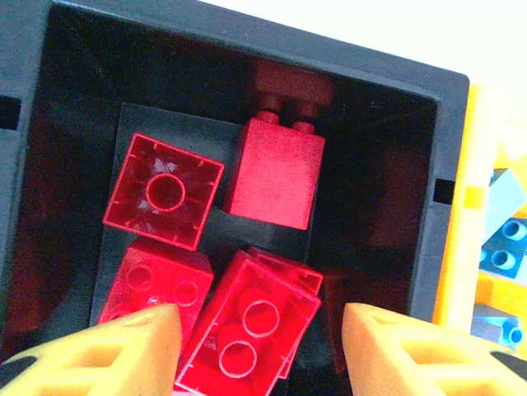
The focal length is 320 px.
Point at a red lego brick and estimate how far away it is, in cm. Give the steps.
Position in the image: (167, 183)
Edge pixels: (118, 177), (209, 209)
Size in pixels = √((209 - 118)² + (209 - 177)²) = 96 px
Real size ≈ 3.1 cm
Distance = focal length · real size / size in pixels = 320 · 3.1 / 96 = 10.3 cm
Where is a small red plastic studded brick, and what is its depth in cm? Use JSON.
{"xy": [257, 315], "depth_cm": 11.6}
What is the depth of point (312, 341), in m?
0.144
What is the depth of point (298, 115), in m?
0.121
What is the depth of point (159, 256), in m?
0.112
